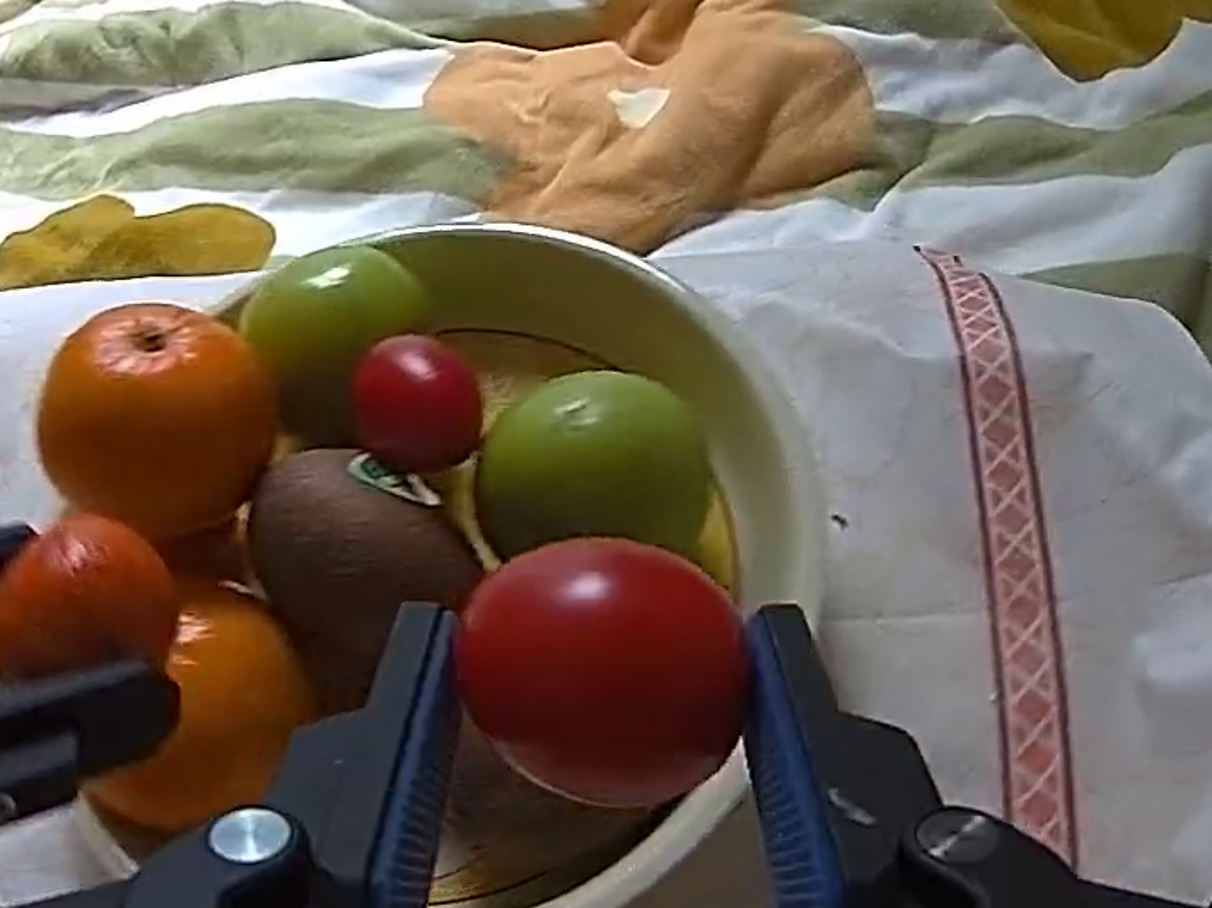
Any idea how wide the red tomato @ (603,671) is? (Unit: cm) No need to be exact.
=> around 3 centimetres
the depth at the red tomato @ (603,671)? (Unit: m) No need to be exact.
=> around 0.10 metres
